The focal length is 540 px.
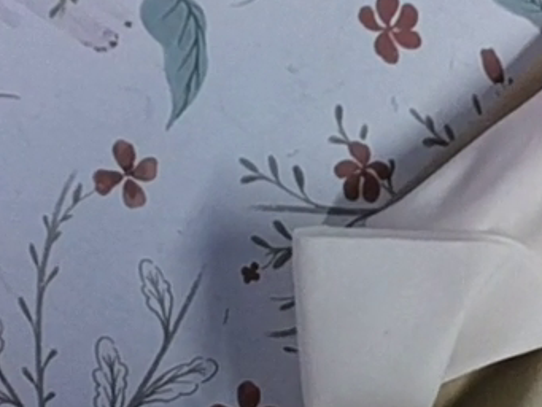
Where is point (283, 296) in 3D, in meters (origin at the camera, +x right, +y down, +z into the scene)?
(0.002, 0.019, 0.111)

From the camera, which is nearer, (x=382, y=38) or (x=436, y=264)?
(x=436, y=264)

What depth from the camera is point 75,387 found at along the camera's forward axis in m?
0.10

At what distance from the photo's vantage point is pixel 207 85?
0.11 meters

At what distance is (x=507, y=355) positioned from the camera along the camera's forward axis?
0.336 ft

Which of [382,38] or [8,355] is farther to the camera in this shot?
[382,38]

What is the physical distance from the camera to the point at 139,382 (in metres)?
0.10

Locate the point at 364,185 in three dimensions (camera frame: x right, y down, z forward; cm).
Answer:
(2.0, -0.4, 11.6)

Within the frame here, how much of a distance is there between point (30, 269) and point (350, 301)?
0.06 metres

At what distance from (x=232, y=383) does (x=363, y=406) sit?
0.03 m

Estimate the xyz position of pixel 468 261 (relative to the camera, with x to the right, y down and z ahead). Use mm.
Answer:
(35, 11, 92)

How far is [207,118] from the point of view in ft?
0.36

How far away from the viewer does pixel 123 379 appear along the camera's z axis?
0.10 meters

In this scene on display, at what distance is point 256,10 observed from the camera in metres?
0.11

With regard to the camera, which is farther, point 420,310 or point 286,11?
point 286,11

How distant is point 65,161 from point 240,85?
0.04 metres

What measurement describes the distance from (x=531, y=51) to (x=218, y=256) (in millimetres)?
97

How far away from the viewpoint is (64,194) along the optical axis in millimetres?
102

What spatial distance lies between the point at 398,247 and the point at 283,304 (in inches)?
1.24

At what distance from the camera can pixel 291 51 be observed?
113 mm

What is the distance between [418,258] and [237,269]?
37 millimetres
